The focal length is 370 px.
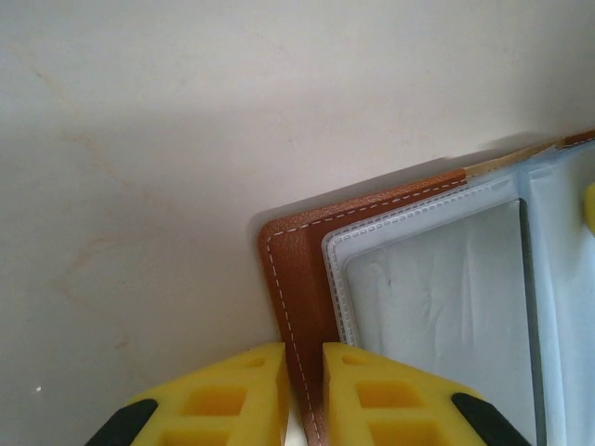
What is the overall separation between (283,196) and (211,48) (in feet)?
0.11

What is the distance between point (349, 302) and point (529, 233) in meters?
0.06

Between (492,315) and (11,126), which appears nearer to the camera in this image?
(11,126)

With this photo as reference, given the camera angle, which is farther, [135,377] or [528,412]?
[528,412]

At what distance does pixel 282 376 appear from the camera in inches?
3.13

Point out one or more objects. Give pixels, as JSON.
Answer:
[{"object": "clear sleeves", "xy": [438, 279]}]

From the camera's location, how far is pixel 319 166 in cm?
8.7

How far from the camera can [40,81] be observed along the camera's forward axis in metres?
0.07

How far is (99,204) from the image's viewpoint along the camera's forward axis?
0.237ft

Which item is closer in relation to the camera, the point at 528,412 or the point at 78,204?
the point at 78,204

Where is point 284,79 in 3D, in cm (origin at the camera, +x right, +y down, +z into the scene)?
(-0.3, -3.2, 8.1)

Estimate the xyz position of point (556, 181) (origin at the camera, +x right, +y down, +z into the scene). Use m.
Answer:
(0.077, -0.012, 0.108)

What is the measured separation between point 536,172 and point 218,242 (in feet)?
0.30

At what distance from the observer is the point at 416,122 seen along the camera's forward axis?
95 millimetres

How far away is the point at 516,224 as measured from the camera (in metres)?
0.11

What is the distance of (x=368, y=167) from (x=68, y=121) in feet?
0.22

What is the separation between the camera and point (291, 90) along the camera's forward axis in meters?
0.08

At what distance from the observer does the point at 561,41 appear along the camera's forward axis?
4.25 inches
